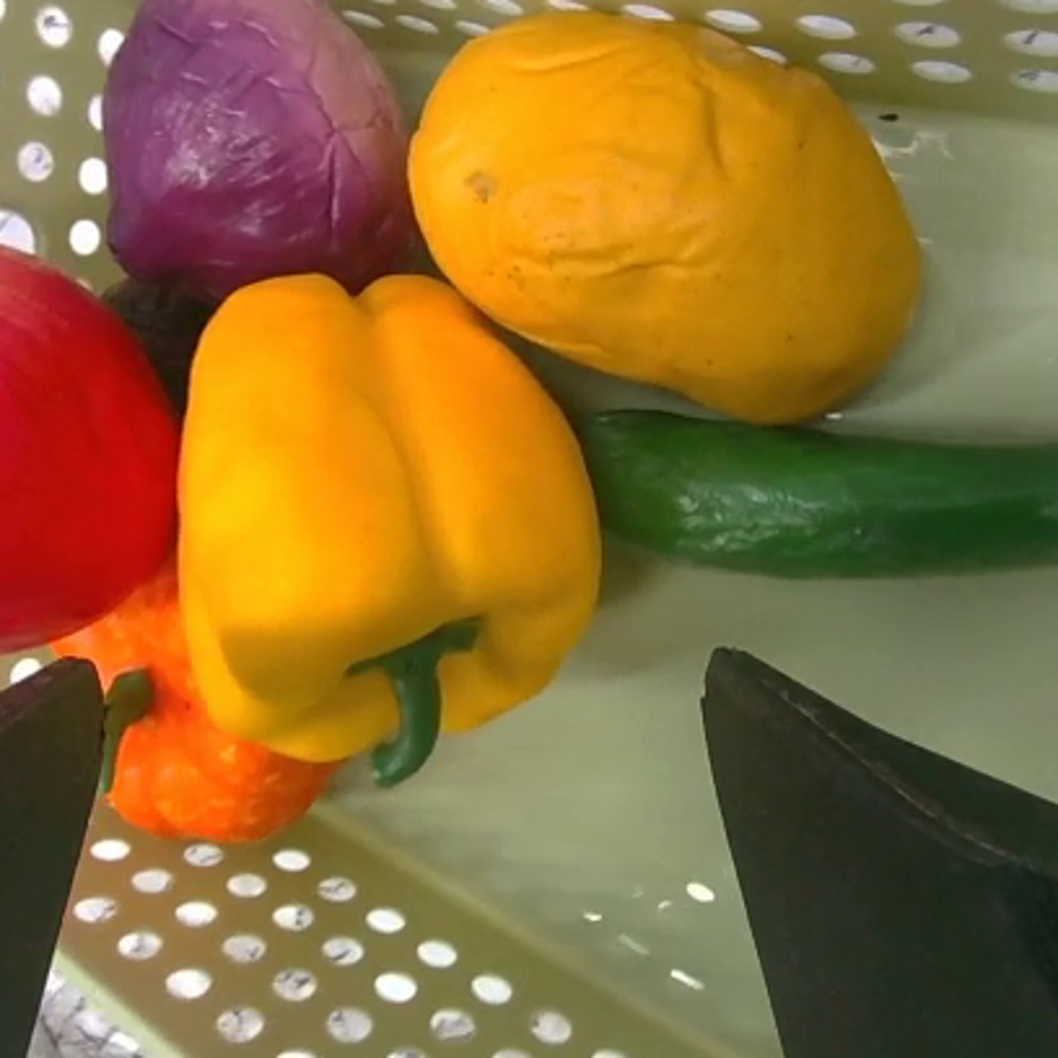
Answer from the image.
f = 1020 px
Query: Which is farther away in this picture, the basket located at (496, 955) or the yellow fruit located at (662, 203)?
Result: The basket is farther.
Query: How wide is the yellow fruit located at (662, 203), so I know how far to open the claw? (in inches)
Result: Probably around 2.0 inches.
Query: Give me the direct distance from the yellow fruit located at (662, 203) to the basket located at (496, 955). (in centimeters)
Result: Straight line: 16.8 centimeters.
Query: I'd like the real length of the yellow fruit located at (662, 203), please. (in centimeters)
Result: I'd guess 8.5 centimeters.
